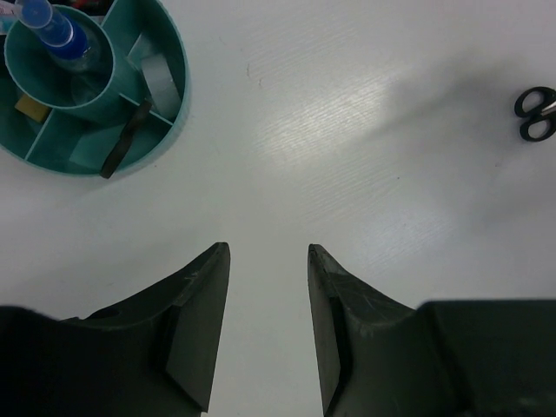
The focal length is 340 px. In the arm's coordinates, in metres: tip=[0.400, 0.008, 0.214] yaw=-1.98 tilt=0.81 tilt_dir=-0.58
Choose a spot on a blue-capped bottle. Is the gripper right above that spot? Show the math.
Blue-capped bottle: pixel (51, 29)
Where the gripper would land: (238, 211)
Error right in the image ~ -0.106 m
Error up in the image ~ 0.111 m
Image right, in the arm's axes = (cos(yaw), sin(yaw)) = (cos(-1.98), sin(-1.98)) = (-0.398, -0.917)
Image up, in the arm's axes = (-sin(yaw), cos(yaw)) = (0.917, -0.398)
Move = error right * image right + error up * image up = -0.106 * (-0.398, -0.917) + 0.111 * (0.917, -0.398) = (0.144, 0.053) m
New position = tip + move = (0.400, 0.008) + (0.144, 0.053) = (0.544, 0.061) m
Distance to move = sqrt(0.144**2 + 0.053**2) = 0.153 m
Lined up (within 0.02 m)? 0.153 >= 0.02, so no
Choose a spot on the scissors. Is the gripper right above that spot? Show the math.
Scissors: pixel (538, 114)
Where the gripper would land: (238, 211)
Error right in the image ~ 0.355 m
Error up in the image ~ 0.111 m
Image right, in the arm's axes = (cos(yaw), sin(yaw)) = (cos(-1.98), sin(-1.98)) = (-0.398, -0.917)
Image up, in the arm's axes = (-sin(yaw), cos(yaw)) = (0.917, -0.398)
Move = error right * image right + error up * image up = 0.355 * (-0.398, -0.917) + 0.111 * (0.917, -0.398) = (-0.040, -0.370) m
New position = tip + move = (0.400, 0.008) + (-0.040, -0.370) = (0.360, -0.362) m
Distance to move = sqrt((-0.040)**2 + (-0.370)**2) = 0.372 m
Lined up (within 0.02 m)? 0.372 >= 0.02, so no
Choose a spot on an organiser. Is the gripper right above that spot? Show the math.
Organiser: pixel (178, 52)
Where the gripper would land: (238, 211)
Error right in the image ~ -0.048 m
Error up in the image ~ 0.125 m
Image right, in the arm's axes = (cos(yaw), sin(yaw)) = (cos(-1.98), sin(-1.98)) = (-0.398, -0.917)
Image up, in the arm's axes = (-sin(yaw), cos(yaw)) = (0.917, -0.398)
Move = error right * image right + error up * image up = -0.048 * (-0.398, -0.917) + 0.125 * (0.917, -0.398) = (0.134, -0.006) m
New position = tip + move = (0.400, 0.008) + (0.134, -0.006) = (0.534, 0.002) m
Distance to move = sqrt(0.134**2 + (-0.006)**2) = 0.134 m
Lined up (within 0.02 m)? 0.134 >= 0.02, so no
